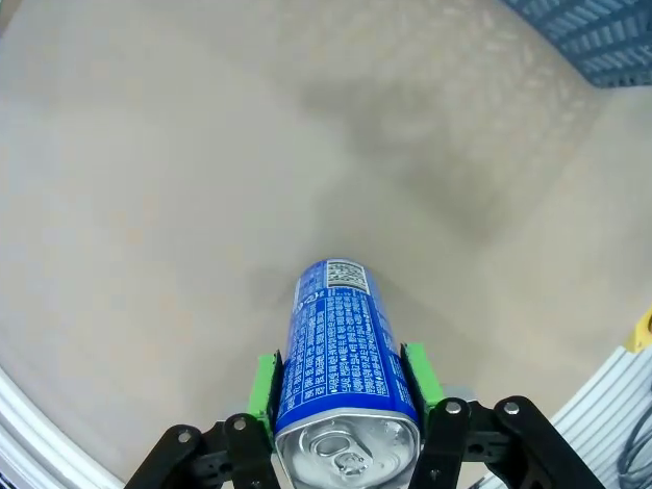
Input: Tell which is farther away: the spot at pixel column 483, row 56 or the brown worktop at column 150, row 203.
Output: the brown worktop at column 150, row 203
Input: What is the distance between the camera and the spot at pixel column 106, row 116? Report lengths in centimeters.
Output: 22.5 centimeters
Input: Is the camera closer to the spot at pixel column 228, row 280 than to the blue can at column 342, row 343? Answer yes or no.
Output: no
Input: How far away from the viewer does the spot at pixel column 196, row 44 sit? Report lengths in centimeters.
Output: 21.3 centimeters
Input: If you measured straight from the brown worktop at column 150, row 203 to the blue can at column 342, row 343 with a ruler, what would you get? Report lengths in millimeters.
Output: 173 millimeters
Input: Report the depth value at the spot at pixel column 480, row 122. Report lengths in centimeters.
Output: 21.4 centimeters
